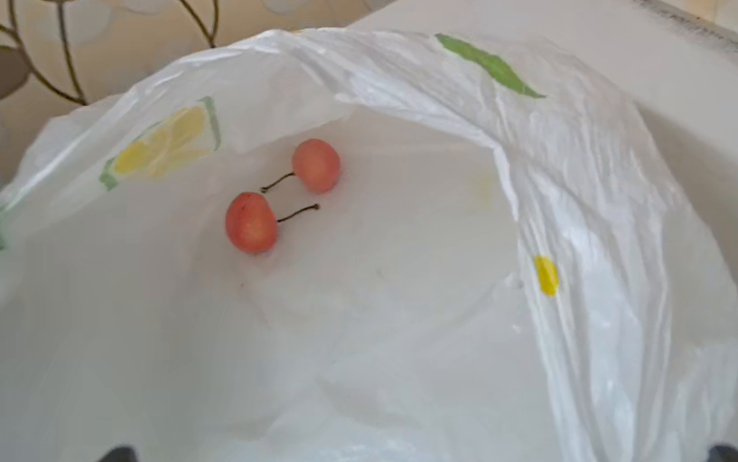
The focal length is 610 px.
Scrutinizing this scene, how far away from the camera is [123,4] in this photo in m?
0.614

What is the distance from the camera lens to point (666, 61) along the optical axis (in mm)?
519

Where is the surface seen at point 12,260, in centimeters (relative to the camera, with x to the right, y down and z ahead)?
(-13.1, 0.8, 24.3)

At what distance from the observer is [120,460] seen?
9.8cm

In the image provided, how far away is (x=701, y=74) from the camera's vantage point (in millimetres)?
499

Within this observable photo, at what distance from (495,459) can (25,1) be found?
1.796 ft

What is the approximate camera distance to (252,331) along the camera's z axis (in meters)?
0.439

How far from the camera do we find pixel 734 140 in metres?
0.448

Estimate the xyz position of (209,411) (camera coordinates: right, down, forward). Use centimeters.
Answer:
(-9.7, 10.1, 41.0)

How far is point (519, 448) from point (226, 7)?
52.8 centimetres

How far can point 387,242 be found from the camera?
1.511 feet

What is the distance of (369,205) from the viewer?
1.597 ft

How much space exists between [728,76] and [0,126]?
0.688 metres

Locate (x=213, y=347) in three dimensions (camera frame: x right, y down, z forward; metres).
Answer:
(-0.102, 0.070, 0.438)

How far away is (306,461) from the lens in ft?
1.232
